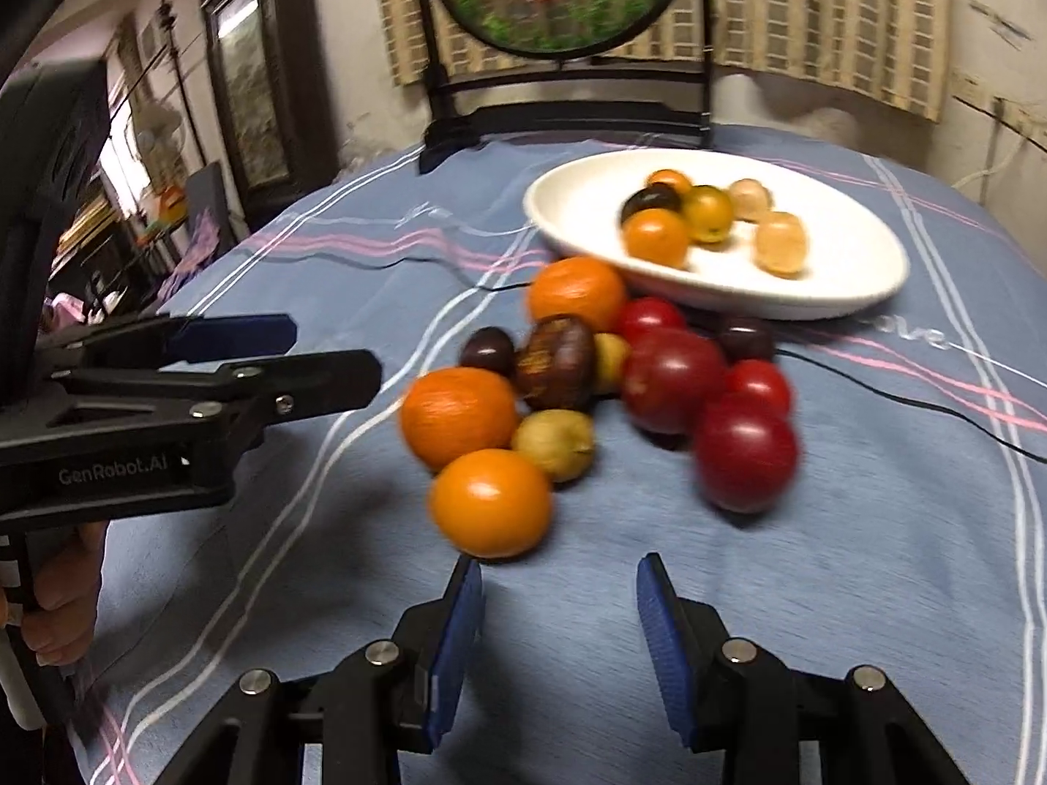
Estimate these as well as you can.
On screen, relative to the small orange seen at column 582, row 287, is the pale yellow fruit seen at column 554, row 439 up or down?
Down.

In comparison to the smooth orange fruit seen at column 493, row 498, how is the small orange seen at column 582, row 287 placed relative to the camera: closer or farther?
Farther.

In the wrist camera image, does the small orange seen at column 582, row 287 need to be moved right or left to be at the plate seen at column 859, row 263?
Right.

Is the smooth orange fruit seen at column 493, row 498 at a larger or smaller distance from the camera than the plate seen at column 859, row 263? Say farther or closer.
Closer.

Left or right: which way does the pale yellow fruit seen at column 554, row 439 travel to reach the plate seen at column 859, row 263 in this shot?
Right.

